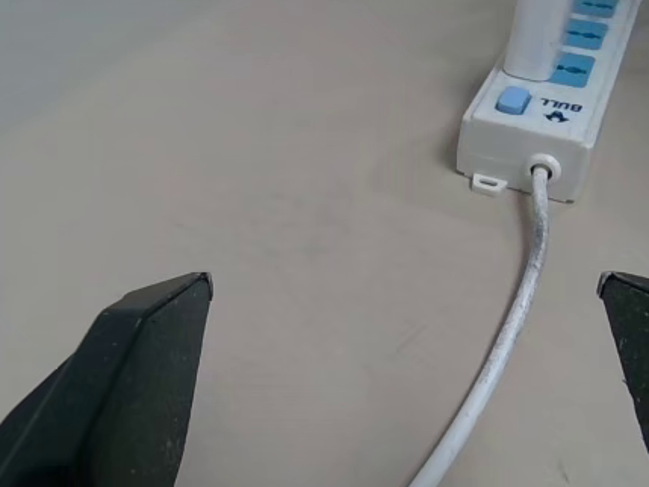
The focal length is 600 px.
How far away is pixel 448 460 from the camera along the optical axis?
0.597ft

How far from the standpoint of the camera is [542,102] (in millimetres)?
258

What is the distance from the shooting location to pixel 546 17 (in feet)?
0.821

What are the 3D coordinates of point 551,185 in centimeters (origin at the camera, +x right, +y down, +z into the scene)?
(10.0, -2.6, 26.0)

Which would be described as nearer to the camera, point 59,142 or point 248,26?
point 59,142

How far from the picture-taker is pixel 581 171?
0.248 metres

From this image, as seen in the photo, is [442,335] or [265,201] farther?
[265,201]

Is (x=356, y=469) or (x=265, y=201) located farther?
(x=265, y=201)

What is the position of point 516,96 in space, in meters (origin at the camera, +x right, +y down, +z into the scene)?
(0.084, -0.064, 0.257)

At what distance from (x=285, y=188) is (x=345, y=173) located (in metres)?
0.030

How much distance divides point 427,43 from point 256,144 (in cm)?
13.9

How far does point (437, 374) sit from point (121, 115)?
0.743ft

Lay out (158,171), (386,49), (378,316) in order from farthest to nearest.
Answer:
1. (386,49)
2. (158,171)
3. (378,316)

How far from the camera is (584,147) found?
0.785ft

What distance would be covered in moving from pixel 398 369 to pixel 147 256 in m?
0.118

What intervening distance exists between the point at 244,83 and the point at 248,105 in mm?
22

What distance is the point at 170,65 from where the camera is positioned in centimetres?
36.5

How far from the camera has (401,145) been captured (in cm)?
30.1

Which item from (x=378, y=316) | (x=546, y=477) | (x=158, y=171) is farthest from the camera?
(x=158, y=171)

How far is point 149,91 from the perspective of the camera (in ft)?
1.135

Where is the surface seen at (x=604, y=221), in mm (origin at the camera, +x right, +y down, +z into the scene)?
(123, -10, 257)

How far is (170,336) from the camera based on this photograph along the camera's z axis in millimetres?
83

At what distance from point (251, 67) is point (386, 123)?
0.098 m
